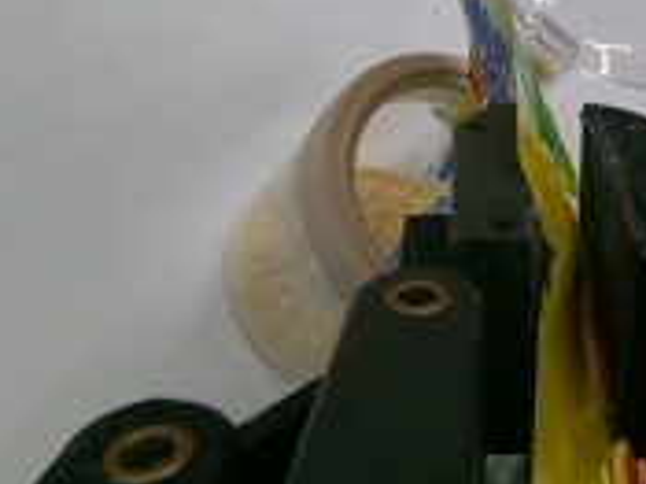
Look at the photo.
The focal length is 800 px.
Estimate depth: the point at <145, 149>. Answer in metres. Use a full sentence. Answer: Seen from the camera, the point at <145, 149> lies at a depth of 0.288 metres.
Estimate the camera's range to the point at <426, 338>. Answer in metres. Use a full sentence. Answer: Judging by eye, the point at <426, 338> is 0.070 metres from the camera.
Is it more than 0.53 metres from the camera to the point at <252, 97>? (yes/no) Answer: No
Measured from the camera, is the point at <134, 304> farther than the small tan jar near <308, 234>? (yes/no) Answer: Yes
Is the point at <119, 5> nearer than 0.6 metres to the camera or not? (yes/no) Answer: Yes
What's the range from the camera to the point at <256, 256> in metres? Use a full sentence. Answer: Looking through the camera, the point at <256, 256> is about 0.279 metres away.
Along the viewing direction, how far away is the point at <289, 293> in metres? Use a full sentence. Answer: Seen from the camera, the point at <289, 293> lies at a depth of 0.271 metres.
